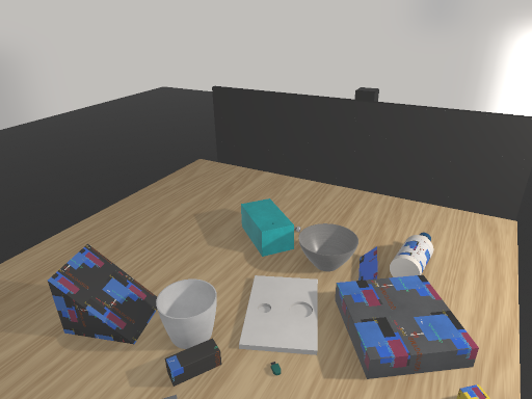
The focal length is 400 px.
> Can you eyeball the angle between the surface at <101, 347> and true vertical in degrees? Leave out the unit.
90
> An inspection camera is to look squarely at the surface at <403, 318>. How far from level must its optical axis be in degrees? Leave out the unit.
90
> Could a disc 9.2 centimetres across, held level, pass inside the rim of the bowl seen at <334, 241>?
yes
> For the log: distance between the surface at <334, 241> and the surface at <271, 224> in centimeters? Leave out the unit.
15.3
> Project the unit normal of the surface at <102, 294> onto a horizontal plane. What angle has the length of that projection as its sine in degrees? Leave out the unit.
41
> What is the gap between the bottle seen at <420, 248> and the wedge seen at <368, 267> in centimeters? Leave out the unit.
2.6
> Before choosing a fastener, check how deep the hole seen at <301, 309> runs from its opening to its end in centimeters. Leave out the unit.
0.7
